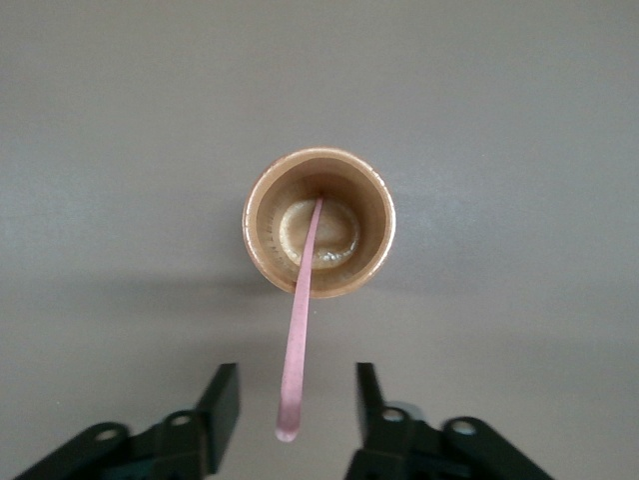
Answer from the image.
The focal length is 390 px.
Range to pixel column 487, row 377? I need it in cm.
Depth: 33 cm.
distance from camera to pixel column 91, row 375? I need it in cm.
About 33 cm.
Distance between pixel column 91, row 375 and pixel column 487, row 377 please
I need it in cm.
It's about 34 cm.
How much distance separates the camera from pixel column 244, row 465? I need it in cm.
Estimated at 33 cm.
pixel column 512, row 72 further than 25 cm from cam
yes
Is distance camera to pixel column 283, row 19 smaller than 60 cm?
yes
